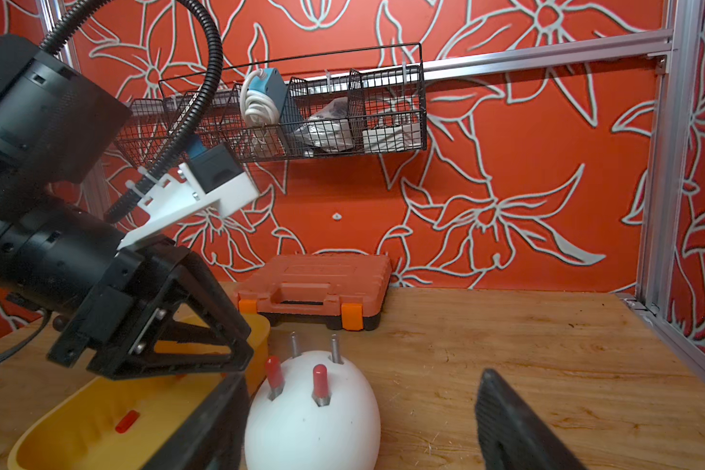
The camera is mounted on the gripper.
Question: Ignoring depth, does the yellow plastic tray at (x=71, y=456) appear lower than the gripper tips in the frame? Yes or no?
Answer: yes

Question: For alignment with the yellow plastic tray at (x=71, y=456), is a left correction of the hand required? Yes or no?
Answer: yes

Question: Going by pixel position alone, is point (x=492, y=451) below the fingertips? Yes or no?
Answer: yes

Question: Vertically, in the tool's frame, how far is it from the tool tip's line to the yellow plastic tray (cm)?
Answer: 28.9 down

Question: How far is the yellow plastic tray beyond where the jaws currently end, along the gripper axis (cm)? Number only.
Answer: 12.9

